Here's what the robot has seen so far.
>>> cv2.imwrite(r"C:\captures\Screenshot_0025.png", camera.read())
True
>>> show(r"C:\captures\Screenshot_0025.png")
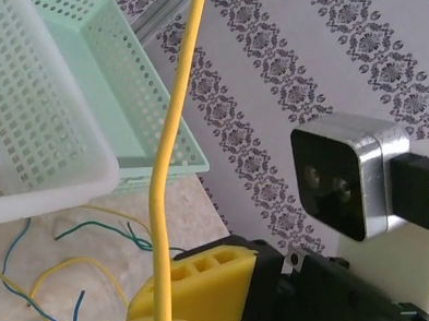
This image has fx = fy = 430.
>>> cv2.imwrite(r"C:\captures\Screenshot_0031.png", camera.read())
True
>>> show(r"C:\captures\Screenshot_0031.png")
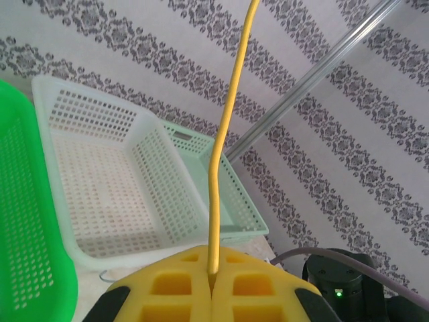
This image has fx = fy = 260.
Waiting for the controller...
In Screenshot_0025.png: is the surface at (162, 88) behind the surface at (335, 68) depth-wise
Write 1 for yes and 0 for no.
0
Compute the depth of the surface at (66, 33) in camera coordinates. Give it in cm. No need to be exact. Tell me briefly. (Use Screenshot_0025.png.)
Its depth is about 66 centimeters.
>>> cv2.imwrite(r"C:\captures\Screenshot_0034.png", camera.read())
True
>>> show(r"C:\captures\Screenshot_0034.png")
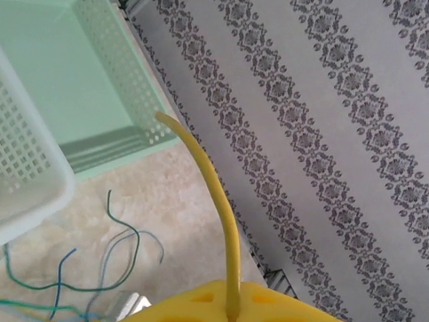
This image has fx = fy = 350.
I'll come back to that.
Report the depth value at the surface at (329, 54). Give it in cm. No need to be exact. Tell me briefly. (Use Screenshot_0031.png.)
82 centimeters from the camera.
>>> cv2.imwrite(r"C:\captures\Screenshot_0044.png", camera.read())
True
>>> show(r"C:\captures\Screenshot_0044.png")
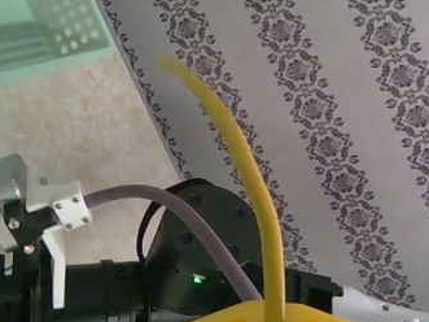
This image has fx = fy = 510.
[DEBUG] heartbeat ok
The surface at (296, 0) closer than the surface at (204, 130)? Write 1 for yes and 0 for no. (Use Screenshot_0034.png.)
1
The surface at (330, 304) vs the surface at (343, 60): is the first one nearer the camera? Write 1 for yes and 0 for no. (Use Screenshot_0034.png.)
0
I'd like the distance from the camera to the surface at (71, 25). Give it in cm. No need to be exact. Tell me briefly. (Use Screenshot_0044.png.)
I'd say 58 centimeters.
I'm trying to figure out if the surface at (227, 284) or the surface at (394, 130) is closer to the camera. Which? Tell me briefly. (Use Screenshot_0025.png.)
The surface at (394, 130), it seems.
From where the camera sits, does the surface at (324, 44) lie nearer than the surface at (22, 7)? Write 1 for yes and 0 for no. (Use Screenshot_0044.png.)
0
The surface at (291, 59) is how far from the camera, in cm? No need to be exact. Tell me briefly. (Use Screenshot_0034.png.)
Approximately 69 centimeters.
